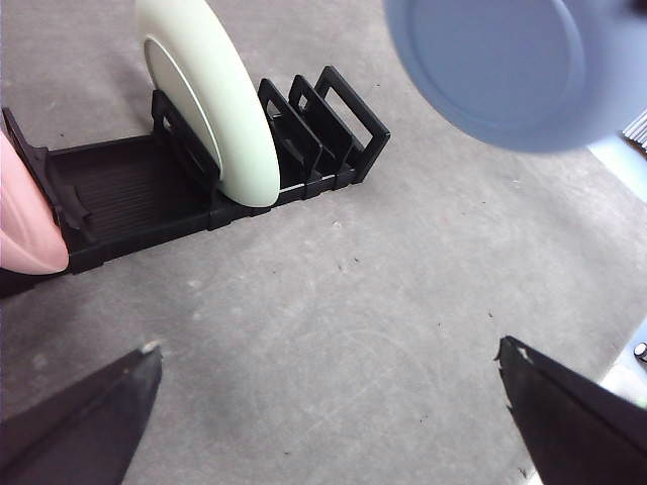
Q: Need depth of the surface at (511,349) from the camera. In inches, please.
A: 4.5 inches
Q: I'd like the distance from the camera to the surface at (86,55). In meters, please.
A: 0.512 meters
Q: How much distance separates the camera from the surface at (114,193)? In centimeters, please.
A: 41.6 centimeters
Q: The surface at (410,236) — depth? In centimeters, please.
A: 54.2 centimeters
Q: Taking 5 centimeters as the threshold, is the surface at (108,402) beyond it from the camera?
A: Yes
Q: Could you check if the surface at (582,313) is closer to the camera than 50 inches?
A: Yes
